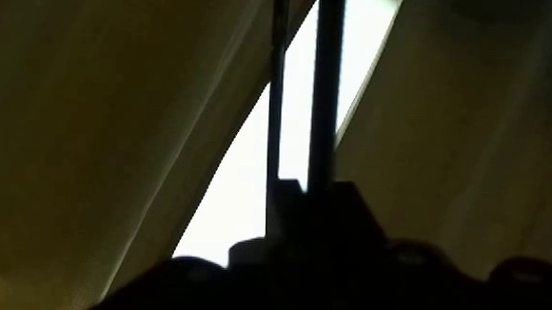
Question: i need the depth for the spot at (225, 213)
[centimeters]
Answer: The spot at (225, 213) sits about 118.6 cm away.

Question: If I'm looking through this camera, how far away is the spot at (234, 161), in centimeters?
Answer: Roughly 119.2 cm.

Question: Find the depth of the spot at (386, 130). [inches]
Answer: Estimated at 51.3 in.

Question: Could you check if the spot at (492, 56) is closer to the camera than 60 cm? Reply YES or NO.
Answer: NO

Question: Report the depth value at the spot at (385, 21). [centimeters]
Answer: Roughly 135.8 cm from the viewpoint.

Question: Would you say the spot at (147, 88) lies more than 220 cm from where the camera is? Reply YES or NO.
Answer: NO

